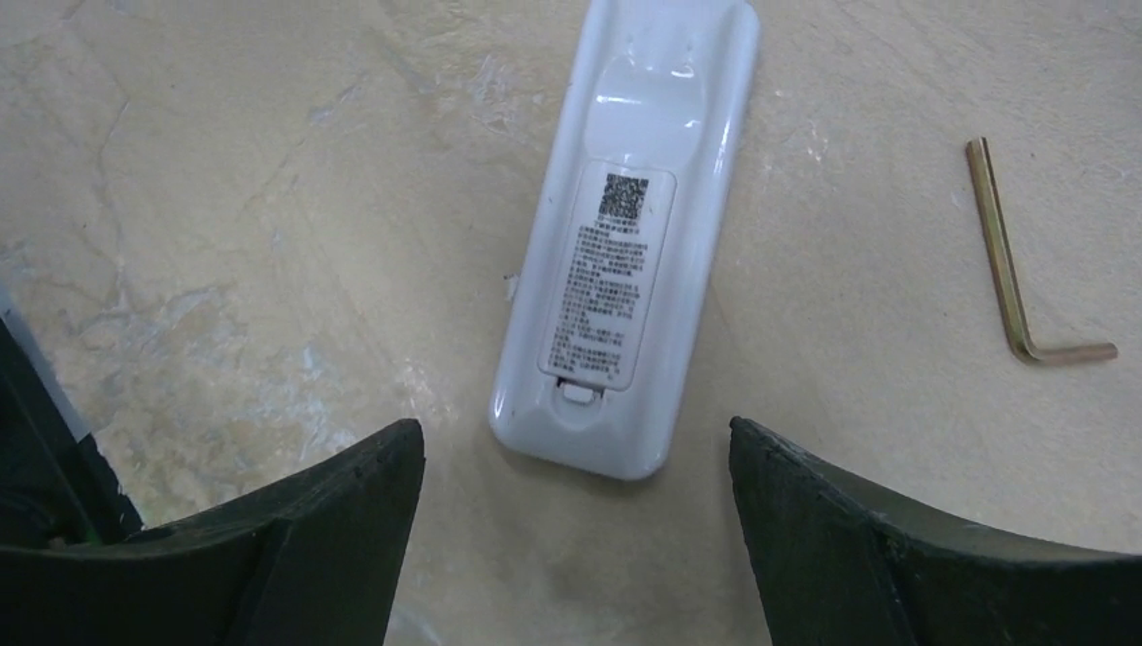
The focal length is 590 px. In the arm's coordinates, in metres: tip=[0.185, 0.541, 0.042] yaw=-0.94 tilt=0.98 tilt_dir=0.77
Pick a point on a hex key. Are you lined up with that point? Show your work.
Hex key: pixel (1036, 355)
Where the gripper would land if lowered vertically: (574, 434)
Offset right in the image ≈ 0.114 m
Offset up in the image ≈ 0.019 m
Image right, in the arm's axes = (cos(yaw), sin(yaw)) = (cos(-0.94), sin(-0.94)) = (0.590, -0.808)
Image up, in the arm's axes = (-sin(yaw), cos(yaw)) = (0.808, 0.590)
Move = offset right × image right + offset up × image up = 0.114 × (0.590, -0.808) + 0.019 × (0.808, 0.590) = (0.083, -0.081) m
Target = tip + move = (0.185, 0.541) + (0.083, -0.081) = (0.268, 0.460) m
Length of the move = √(0.083² + (-0.081)²) = 0.116 m
Lined up (within 0.02 m)? 0.116 ≥ 0.02, so no
